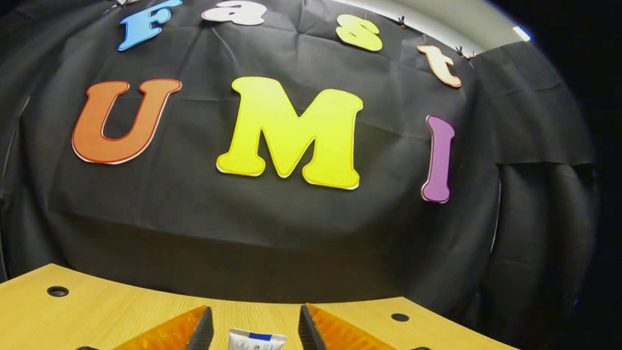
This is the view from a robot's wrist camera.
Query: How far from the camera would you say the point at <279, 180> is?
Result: 52.1 centimeters.
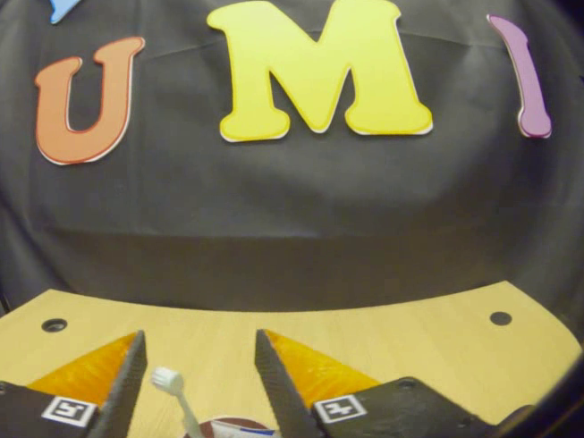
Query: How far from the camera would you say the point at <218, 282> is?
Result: 50.6 centimeters.
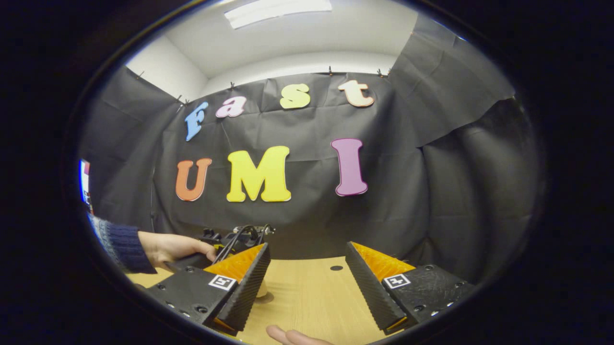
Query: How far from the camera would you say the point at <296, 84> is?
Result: 94.9 centimeters.
